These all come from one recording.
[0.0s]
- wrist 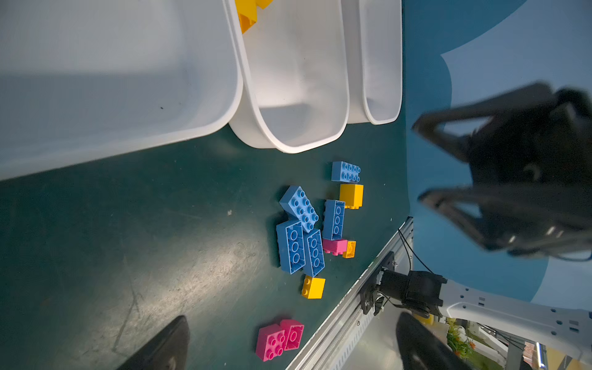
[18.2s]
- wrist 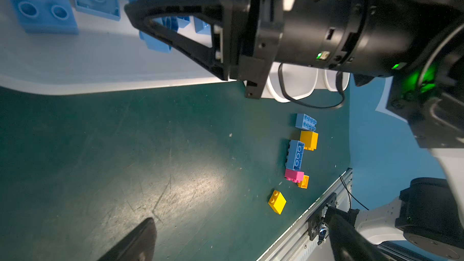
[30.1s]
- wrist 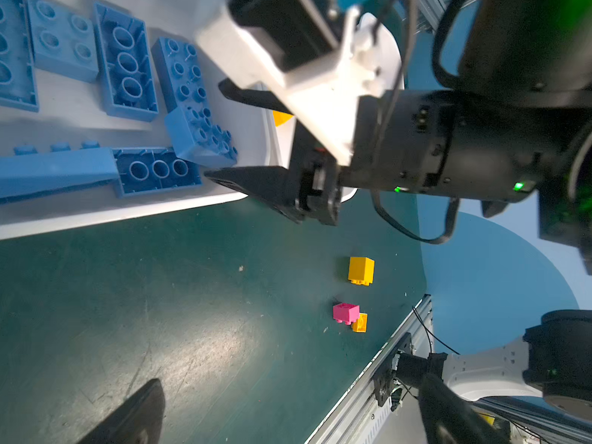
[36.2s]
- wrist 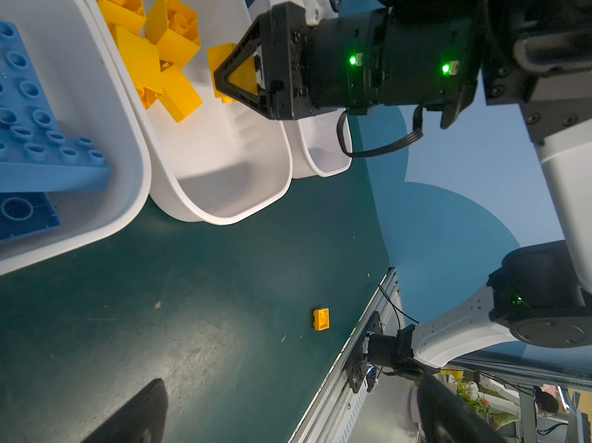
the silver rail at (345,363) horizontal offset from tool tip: Right: 10.7cm.
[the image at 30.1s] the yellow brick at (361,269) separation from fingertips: 35.9cm.
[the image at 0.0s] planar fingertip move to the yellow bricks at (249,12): Left: 3.6cm, up: 14.7cm.
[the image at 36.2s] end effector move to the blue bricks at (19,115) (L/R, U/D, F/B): Left: 16.5cm, up: 8.3cm, forward: 10.9cm.
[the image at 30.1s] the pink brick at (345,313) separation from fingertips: 31.9cm.
